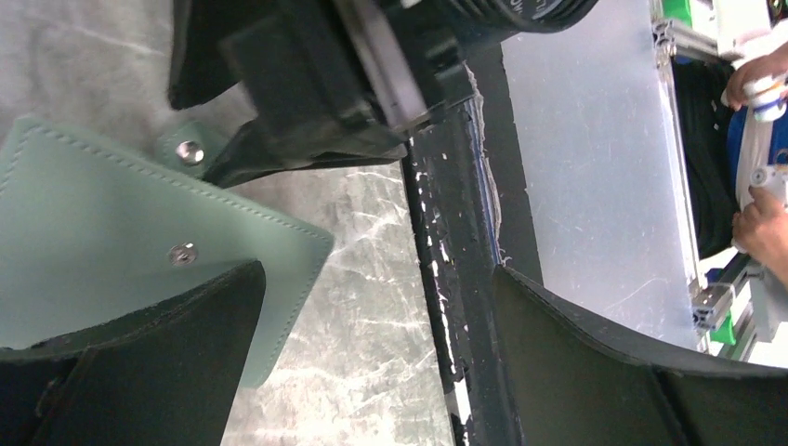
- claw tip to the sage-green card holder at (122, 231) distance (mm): 84
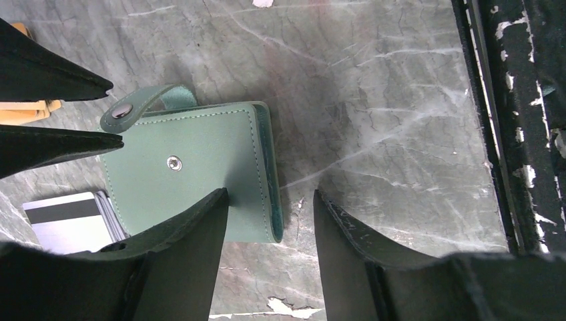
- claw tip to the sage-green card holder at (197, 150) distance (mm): 45
